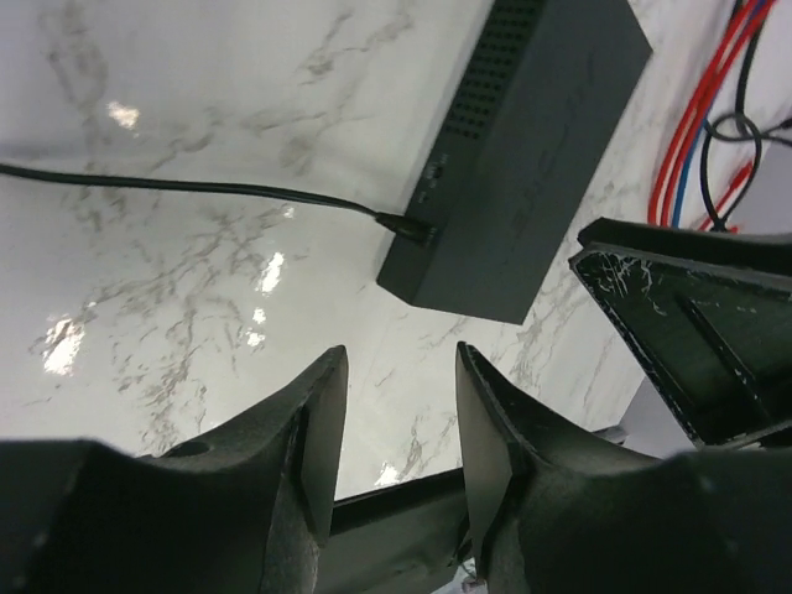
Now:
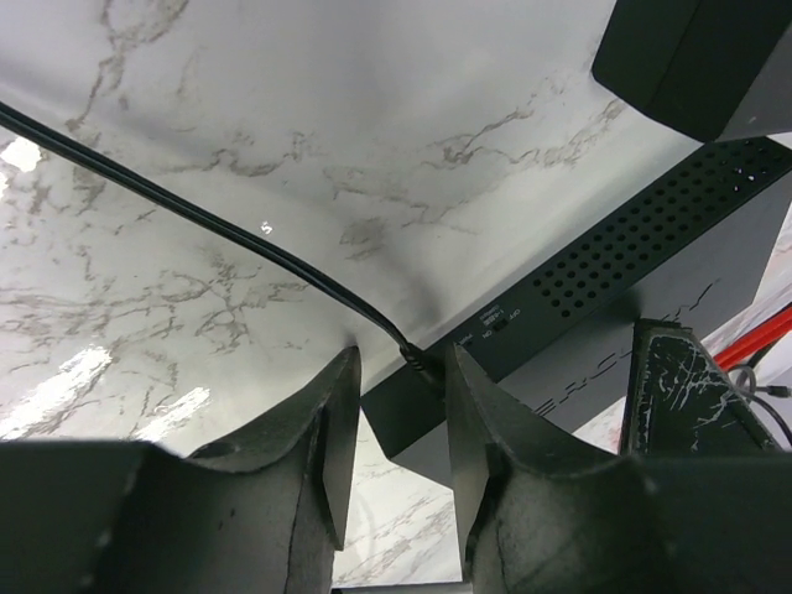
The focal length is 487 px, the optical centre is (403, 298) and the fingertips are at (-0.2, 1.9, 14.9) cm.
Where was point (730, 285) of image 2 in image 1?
[612, 50]
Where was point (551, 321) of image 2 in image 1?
[468, 148]
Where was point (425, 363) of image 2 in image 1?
[398, 222]
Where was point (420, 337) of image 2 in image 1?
[393, 207]
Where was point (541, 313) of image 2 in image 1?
[460, 147]
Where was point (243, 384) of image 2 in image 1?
[284, 299]
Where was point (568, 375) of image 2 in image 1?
[515, 186]
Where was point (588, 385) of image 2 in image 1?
[545, 186]
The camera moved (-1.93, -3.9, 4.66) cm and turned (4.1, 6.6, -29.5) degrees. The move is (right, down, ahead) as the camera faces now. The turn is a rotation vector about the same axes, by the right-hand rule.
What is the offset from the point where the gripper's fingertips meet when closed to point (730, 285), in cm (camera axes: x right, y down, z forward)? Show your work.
In image 1: (612, 50)
Lens distortion: small
Without the rotation = (612, 50) rotated by (-4.1, -6.6, 29.5) degrees = (624, 212)
Disparity in x = 624 - 730 = -106 px
Pixels from centre = 624 - 403 = 221 px
Depth = (focal length × move right - pixels from centre × move ahead) / disparity = (487 × (-1.93) - 221 × 4.66) / (-106) = (-939.91 - 1029.86) / (-106) = -1969.77 / (-106) = 18.6 cm
Right of the camera ≈ 12.7 cm
Down from the camera ≈ -0.5 cm
From the fingertips = (right, down, depth) - fingertips = (12.7, -0.5, 18.6) - (-0.2, 1.9, 14.9) = (12.9, -2.4, 3.7) cm
Between the fingers? no
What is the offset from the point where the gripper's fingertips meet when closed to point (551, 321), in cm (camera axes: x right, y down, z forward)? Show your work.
In image 1: (468, 148)
Lens distortion: small
Without the rotation = (468, 148) rotated by (-4.1, -6.6, 29.5) degrees = (468, 222)
Disparity in y = 222 - 321 = -99 px
Pixels from centre = 222 - 298 = -76 px
Depth = (focal length × move down - pixels from centre × move ahead) / disparity = (487 × (-3.9) - (-76) × 4.66) / (-99) = (-1899.3 - (-354.16)) / (-99) = -1545.14 / (-99) = 15.6 cm
Right of the camera = (x - centre x) × depth / focal length = (551 - 403) × 15.6 / 487 = 4.7 cm
Down from the camera = (y - centre y) × depth / focal length = (321 - 298) × 15.6 / 487 = 0.7 cm
From the fingertips = (right, down, depth) - fingertips = (4.7, 0.7, 15.6) - (-0.2, 1.9, 14.9) = (4.9, -1.2, 0.7) cm
Between the fingers? maybe
